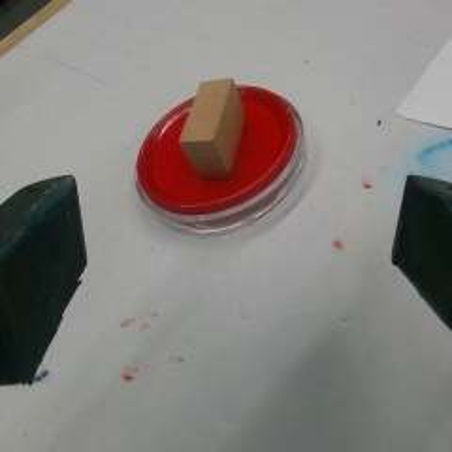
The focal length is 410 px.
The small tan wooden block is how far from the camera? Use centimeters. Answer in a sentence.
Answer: I'd estimate 15 cm.
